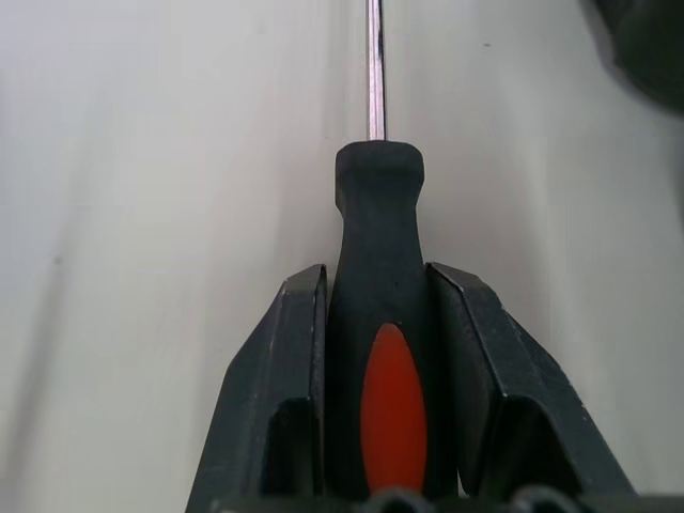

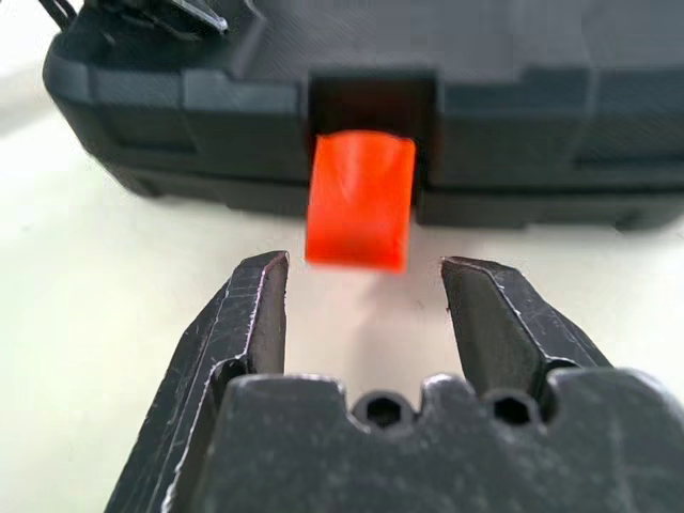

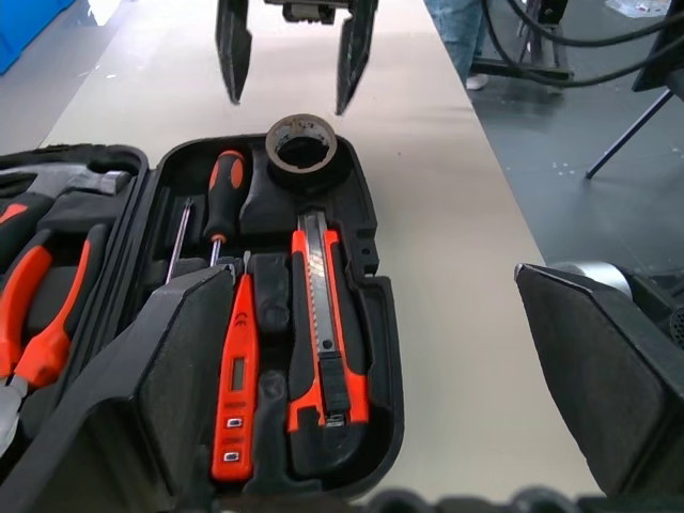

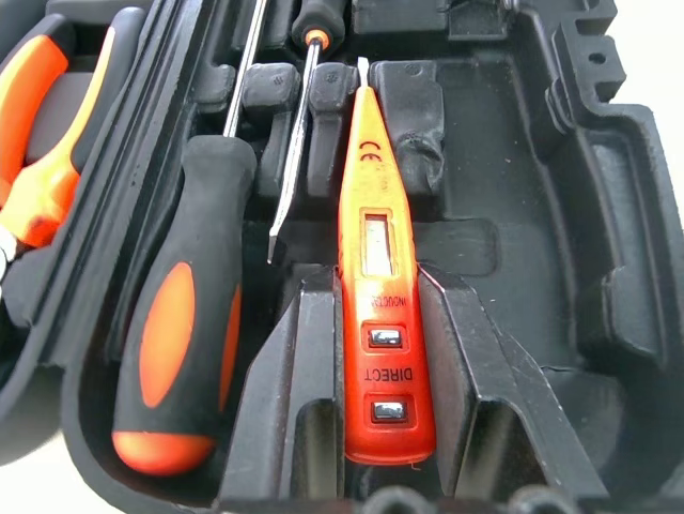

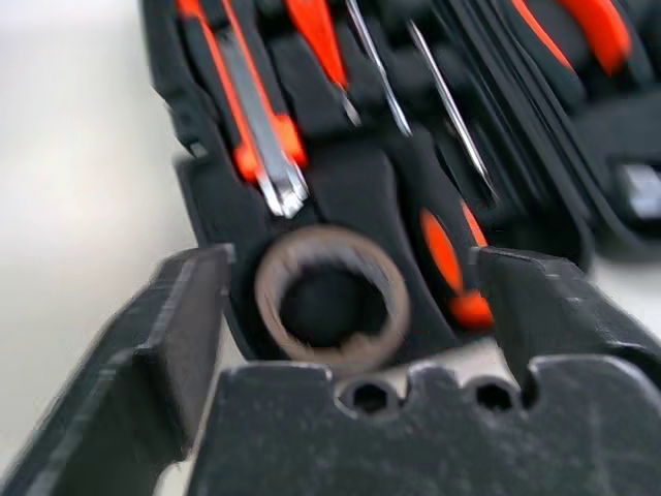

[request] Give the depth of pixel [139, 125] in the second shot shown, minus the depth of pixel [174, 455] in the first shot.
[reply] 1.9 inches.
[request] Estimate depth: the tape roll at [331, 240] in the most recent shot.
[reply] 6.1 inches.
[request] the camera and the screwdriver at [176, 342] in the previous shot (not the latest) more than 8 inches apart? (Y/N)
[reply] N.
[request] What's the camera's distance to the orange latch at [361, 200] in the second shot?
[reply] 4.3 inches.
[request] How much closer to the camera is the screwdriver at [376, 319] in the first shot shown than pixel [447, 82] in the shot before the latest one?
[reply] 2.8 inches.
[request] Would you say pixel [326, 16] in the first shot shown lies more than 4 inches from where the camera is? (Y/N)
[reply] Y.
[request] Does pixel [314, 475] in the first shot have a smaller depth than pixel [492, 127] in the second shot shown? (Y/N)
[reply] Y.
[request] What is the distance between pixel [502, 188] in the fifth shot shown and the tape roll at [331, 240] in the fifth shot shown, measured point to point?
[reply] 3.0 inches.
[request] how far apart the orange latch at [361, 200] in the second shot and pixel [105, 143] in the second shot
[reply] 3.7 inches.
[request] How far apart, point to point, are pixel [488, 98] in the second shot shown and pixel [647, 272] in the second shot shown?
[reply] 3.4 inches.
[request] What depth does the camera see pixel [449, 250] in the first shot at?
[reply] 4.2 inches.
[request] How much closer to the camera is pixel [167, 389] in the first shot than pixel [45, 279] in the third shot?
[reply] 5.8 inches.
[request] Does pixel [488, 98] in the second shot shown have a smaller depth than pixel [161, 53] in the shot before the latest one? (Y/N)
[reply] Y.
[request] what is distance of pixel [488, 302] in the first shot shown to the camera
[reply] 2.9 inches.
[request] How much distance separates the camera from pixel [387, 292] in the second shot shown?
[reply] 5.7 inches.
